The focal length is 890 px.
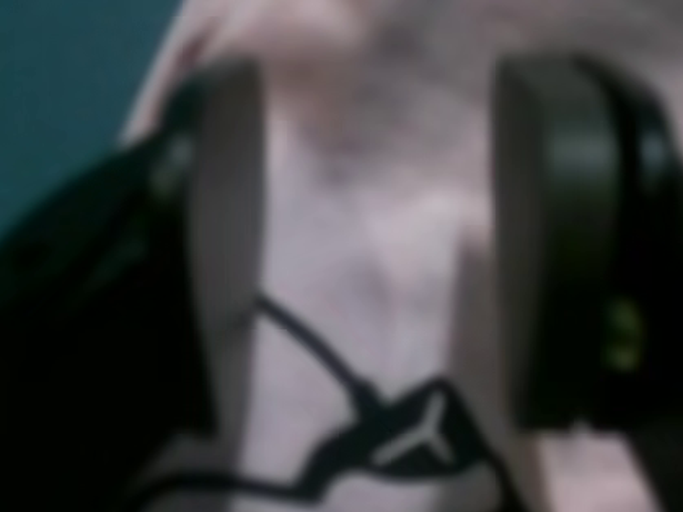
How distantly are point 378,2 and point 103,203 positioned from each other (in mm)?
54

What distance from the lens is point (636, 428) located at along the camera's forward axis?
92mm

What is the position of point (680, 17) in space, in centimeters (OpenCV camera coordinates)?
(5.0, -3.5, 12.5)

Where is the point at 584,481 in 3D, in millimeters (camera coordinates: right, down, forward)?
(36, 33, 131)

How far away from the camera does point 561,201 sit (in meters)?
0.086

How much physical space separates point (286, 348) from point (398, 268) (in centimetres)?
2.0

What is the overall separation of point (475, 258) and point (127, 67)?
63 mm

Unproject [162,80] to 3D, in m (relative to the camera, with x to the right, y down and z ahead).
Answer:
(-0.028, -0.028, 0.141)

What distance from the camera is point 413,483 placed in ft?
0.437

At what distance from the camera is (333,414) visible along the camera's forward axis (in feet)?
0.432

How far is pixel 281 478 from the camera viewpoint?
0.436 feet

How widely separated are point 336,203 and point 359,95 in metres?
0.016

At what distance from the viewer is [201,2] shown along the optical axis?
139mm

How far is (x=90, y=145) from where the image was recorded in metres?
0.145

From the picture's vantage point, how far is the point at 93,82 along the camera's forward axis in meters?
0.143

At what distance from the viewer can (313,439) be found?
132mm
